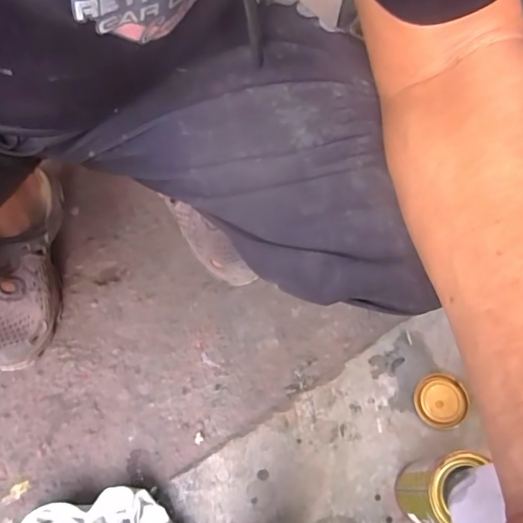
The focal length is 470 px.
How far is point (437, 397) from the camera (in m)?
0.56
